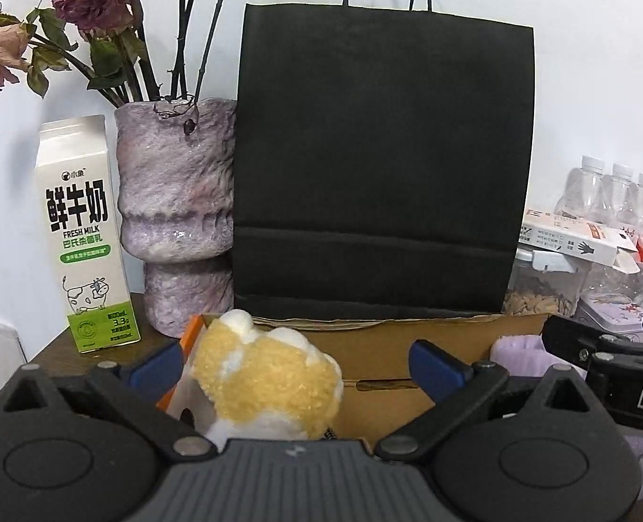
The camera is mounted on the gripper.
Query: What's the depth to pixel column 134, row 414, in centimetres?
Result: ~6.6 cm
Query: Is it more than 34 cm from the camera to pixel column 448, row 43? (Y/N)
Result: N
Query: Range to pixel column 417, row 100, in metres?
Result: ~0.255 m
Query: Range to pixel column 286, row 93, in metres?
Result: ~0.261 m
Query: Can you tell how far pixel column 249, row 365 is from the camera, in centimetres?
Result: ~16.1 cm
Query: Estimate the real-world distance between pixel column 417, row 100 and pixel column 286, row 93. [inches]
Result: ~4.1 in
